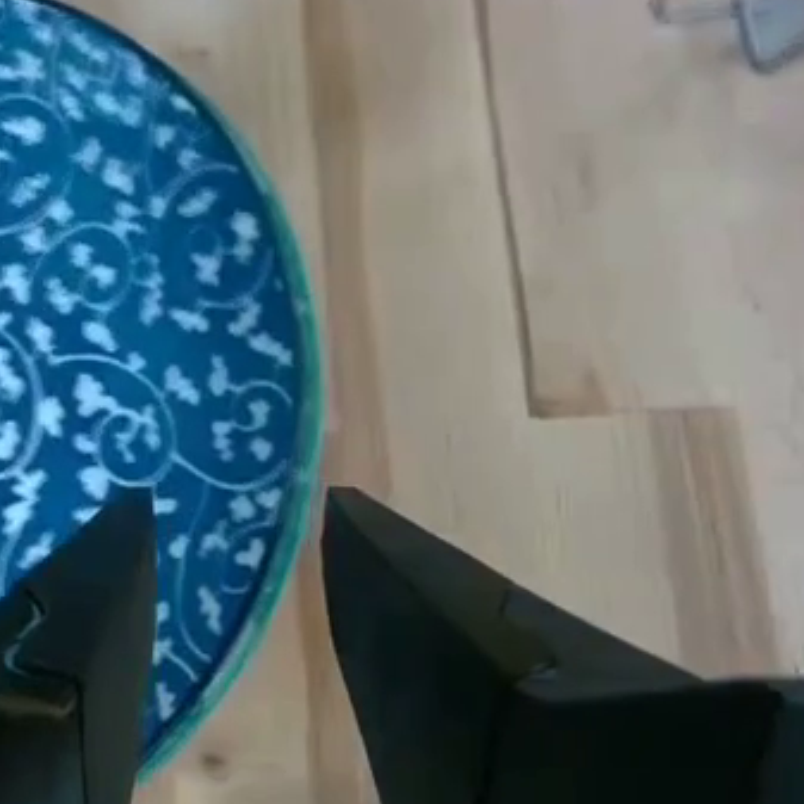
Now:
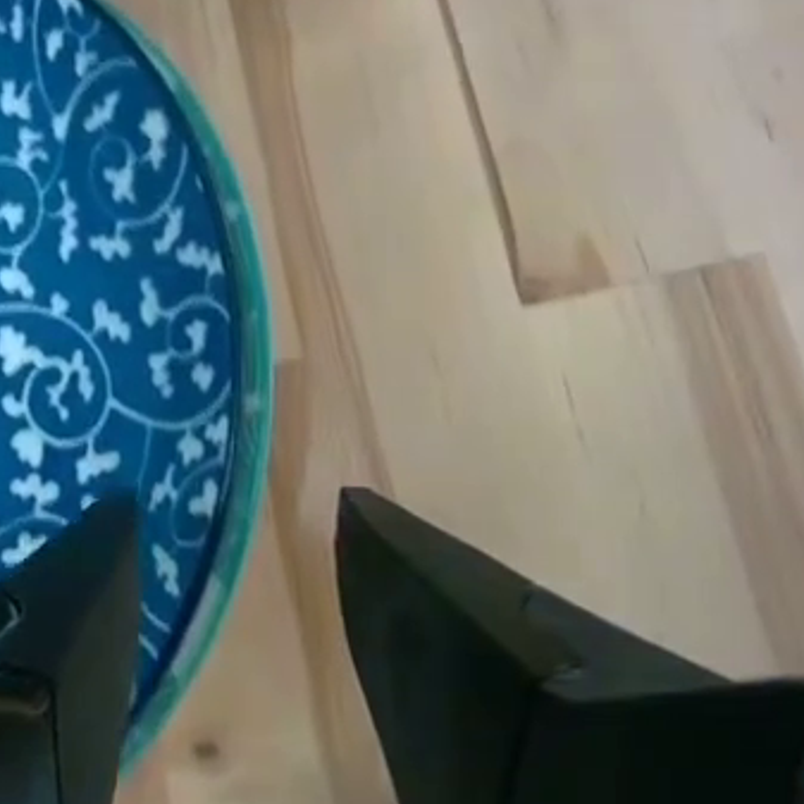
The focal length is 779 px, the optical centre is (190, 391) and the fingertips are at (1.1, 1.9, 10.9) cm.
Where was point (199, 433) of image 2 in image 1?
[251, 496]
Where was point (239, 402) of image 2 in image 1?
[291, 476]
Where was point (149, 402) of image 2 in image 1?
[208, 461]
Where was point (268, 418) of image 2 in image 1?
[311, 491]
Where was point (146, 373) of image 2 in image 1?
[209, 436]
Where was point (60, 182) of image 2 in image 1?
[151, 256]
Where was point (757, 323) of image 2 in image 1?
[722, 464]
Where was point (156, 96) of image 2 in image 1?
[250, 201]
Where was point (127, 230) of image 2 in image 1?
[207, 309]
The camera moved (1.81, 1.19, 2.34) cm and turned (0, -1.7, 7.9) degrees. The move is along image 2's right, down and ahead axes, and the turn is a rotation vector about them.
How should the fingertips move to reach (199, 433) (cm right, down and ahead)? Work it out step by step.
Match in image 1: (251, 496)
Lens distortion: small
With the camera's turn undone = (251, 496) rotated by (0, 1.7, -7.9) degrees = (288, 485)
Disparity in x = 288 - 199 = 89 px
Pixels from centre = 288 - 190 = 98 px
Depth = (focal length · move right - pixels from centre · move ahead) / disparity = (779 · 1.81 - 98 · 2.34) / 89 = (1409.99 - 229.32) / 89 = 1180.67 / 89 = 13.3 cm
Right of the camera = (x - centre x) · depth / focal length = (199 - 190) · 13.3 / 779 = 0.2 cm
Down from the camera = (y - centre y) · depth / focal length = (433 - 391) · 13.3 / 779 = 0.7 cm
From the fingertips = (right, down, depth) - fingertips = (0.2, 0.7, 13.3) - (1.1, 1.9, 10.9) = (-0.9, -1.2, 2.4) cm
Would the fingertips close on that exact spot? no
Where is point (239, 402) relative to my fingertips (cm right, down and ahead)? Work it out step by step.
Match in image 1: (291, 476)
Lens distortion: small
With the camera's turn undone = (291, 476) rotated by (0, 1.7, -7.9) degrees = (325, 460)
Disparity in x = 325 - 239 = 86 px
Pixels from centre = 325 - 190 = 135 px
Depth = (focal length · move right - pixels from centre · move ahead) / disparity = (779 · 1.81 - 135 · 2.34) / 86 = (1409.99 - 315.9) / 86 = 1094.09 / 86 = 12.7 cm
Right of the camera = (x - centre x) · depth / focal length = (239 - 190) · 12.7 / 779 = 0.8 cm
Down from the camera = (y - centre y) · depth / focal length = (402 - 391) · 12.7 / 779 = 0.2 cm
From the fingertips = (right, down, depth) - fingertips = (0.8, 0.2, 12.7) - (1.1, 1.9, 10.9) = (-0.3, -1.7, 1.8) cm
Would the fingertips close on that exact spot? no
